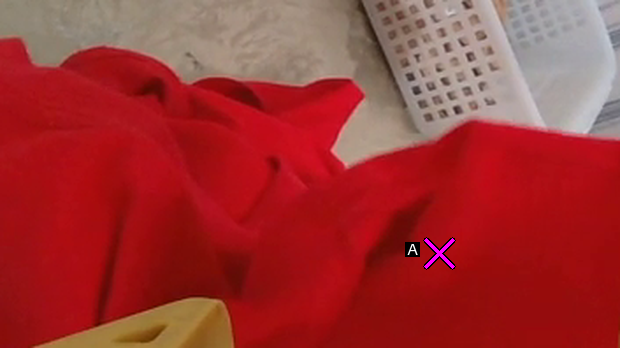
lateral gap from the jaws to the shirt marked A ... 0.5 cm to the right.
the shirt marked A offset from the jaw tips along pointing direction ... 5.7 cm.
